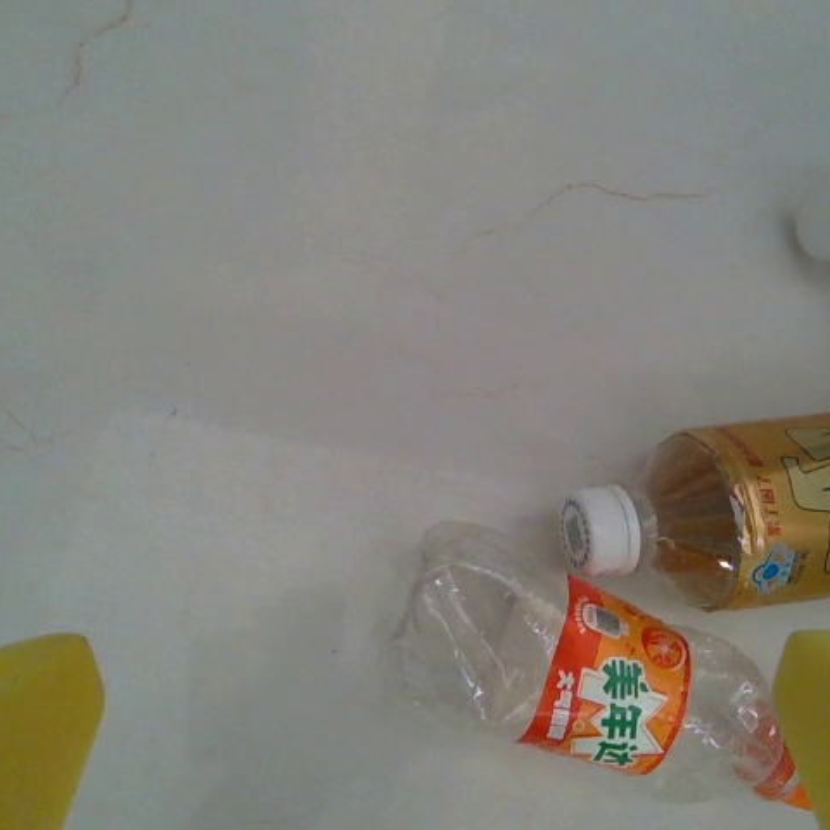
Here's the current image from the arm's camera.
The orange label located at (611, 708) — how wide is it in reality in inches? Answer: 1.6 inches.
Quick one: depth of the orange label located at (611, 708) in inches? Answer: 7.7 inches.
